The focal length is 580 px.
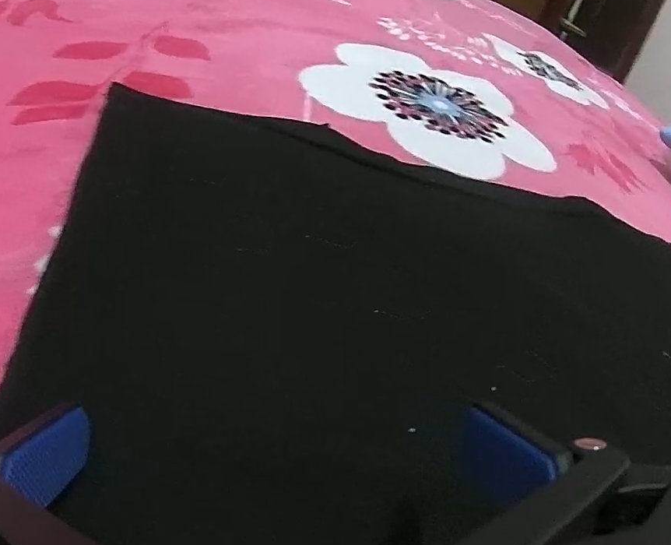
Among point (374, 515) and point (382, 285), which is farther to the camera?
point (382, 285)

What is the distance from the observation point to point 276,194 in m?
0.28

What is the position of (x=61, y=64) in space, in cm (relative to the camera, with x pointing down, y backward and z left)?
(-14.1, -33.9, 18.0)

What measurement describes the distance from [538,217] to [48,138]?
0.30m

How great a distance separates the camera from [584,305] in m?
0.31

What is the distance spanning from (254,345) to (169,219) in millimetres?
72

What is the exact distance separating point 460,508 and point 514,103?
1.702 feet

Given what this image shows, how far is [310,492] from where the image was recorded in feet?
0.54

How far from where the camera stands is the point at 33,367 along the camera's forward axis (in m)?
0.16

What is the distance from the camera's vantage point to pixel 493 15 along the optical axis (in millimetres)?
1100

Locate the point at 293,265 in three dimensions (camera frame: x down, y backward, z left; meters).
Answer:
(-0.003, -0.245, 0.018)

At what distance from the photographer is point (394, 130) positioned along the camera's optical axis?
42.6cm

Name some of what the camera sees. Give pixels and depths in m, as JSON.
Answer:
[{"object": "black garment", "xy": [349, 299], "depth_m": 0.242}]

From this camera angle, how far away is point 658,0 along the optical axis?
1829 millimetres

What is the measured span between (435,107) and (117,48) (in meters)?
0.27

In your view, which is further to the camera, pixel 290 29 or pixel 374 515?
pixel 290 29

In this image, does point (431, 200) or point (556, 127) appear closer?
point (431, 200)

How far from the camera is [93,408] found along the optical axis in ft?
0.52
